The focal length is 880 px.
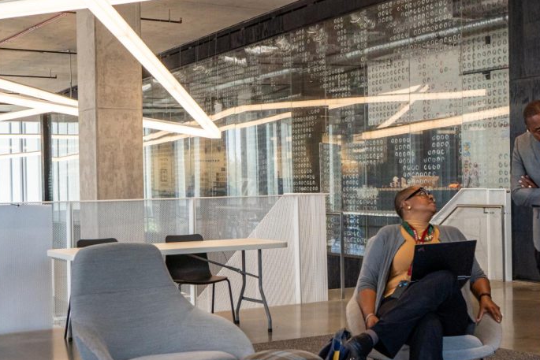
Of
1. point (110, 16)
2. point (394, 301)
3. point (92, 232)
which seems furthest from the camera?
point (92, 232)

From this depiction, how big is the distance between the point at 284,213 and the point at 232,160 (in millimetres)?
7875

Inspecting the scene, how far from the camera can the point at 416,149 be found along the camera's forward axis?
1141cm

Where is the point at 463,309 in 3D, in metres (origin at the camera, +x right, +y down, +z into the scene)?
(0.93, 0.62, 4.16)

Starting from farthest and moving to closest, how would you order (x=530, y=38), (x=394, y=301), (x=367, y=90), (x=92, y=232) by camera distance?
(x=367, y=90) → (x=530, y=38) → (x=92, y=232) → (x=394, y=301)

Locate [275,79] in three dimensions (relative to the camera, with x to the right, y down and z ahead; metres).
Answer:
(0.10, -1.72, 14.96)

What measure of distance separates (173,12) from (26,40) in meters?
3.54

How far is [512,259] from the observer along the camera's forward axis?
974 centimetres

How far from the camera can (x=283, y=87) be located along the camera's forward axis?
14.8m

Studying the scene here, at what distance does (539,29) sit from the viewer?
943 centimetres

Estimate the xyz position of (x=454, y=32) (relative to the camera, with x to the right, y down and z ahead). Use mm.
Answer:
(2261, -1807, 10670)

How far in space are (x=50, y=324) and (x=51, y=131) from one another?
1856 centimetres

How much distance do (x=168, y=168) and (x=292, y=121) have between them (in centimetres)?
523

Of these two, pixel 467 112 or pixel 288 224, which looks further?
pixel 467 112

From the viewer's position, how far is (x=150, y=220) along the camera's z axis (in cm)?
812

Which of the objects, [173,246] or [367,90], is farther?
[367,90]

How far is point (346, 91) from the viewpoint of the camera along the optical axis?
1308 cm

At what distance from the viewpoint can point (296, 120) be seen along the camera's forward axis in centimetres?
1446

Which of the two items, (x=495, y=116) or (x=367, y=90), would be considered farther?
(x=367, y=90)

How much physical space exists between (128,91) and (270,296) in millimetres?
4687

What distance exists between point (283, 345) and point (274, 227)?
2484mm

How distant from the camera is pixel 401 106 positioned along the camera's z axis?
1173cm

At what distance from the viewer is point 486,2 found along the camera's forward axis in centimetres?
1016
